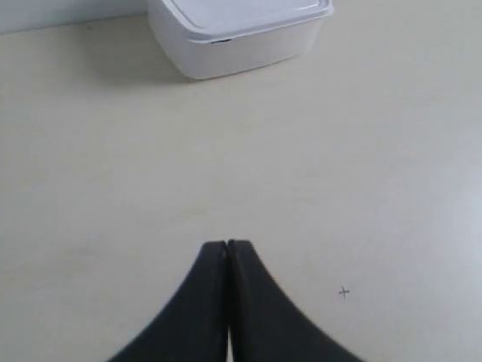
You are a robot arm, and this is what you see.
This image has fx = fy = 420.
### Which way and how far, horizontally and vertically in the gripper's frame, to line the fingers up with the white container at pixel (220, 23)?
3 mm left / 50 mm up

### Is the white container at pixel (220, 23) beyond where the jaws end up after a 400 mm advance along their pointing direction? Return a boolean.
False

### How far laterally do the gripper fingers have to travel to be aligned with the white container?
3 mm left

